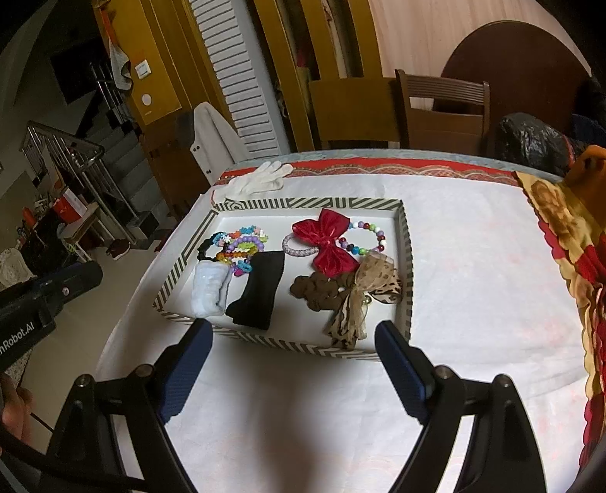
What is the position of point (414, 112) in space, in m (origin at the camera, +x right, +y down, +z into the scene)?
(0.403, -0.484, 0.685)

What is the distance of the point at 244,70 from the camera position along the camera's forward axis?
0.796 metres

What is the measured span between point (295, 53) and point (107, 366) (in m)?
1.184

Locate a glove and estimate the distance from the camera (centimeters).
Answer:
[260,179], 50.9 centimeters

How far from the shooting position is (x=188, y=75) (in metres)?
0.761

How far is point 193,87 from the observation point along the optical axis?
2.651ft

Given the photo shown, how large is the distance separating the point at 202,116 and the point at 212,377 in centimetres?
96.0

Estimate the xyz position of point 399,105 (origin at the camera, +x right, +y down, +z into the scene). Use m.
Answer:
(0.367, -0.530, 0.720)

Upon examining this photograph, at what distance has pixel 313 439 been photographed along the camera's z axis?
0.574 ft

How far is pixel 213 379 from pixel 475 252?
0.394 m

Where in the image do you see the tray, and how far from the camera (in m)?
(406, 241), 0.287 m

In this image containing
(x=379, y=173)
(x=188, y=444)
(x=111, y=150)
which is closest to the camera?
(x=188, y=444)

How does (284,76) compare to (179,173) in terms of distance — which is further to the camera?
(179,173)

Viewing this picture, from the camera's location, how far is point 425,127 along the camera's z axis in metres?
0.710

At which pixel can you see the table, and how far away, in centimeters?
(476,287), 24.7 centimeters

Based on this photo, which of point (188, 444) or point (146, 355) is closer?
point (188, 444)

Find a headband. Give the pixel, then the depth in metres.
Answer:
[260,289], 0.276 metres

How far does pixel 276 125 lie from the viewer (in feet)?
3.453

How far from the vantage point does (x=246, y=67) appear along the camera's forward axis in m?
0.787

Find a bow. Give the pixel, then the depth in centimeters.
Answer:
(331, 243), 31.8 centimeters

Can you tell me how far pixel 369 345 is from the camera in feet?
0.761

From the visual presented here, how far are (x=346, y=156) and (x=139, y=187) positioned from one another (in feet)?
7.889
